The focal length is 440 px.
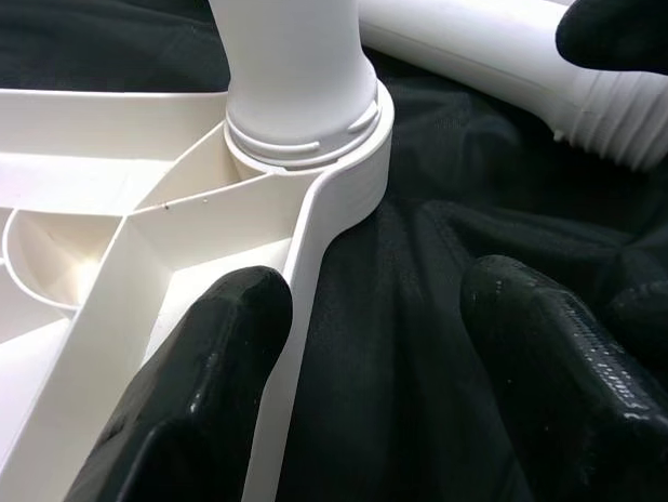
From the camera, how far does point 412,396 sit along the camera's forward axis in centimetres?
11.4

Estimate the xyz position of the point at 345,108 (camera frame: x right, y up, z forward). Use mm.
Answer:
(3, 42, 128)

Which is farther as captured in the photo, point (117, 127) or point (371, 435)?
point (117, 127)

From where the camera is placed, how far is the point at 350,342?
4.91 inches

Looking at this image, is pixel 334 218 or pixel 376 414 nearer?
pixel 376 414

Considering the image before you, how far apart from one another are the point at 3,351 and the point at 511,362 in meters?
0.16

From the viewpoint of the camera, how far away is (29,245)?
142 millimetres

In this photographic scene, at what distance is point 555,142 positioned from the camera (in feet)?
0.52

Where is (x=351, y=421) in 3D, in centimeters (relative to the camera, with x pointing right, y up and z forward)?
(0.5, -4.4, 11.3)

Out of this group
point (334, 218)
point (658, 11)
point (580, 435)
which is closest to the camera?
point (580, 435)

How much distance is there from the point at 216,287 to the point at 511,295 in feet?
0.19

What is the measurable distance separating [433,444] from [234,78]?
113 mm

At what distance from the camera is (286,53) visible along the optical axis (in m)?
0.11

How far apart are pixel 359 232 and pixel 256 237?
0.119 feet

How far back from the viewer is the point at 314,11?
104 millimetres

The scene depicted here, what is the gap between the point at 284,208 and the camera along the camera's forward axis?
0.14m

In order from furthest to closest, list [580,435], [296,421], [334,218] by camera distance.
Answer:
[334,218] > [296,421] > [580,435]

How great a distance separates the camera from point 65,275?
147 millimetres

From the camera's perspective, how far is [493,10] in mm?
157

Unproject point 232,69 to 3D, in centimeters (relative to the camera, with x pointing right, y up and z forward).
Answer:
(-2.8, 5.1, 12.2)

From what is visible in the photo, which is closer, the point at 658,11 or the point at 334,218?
the point at 658,11

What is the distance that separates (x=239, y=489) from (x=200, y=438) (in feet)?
0.04

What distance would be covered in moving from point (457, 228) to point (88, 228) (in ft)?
0.41
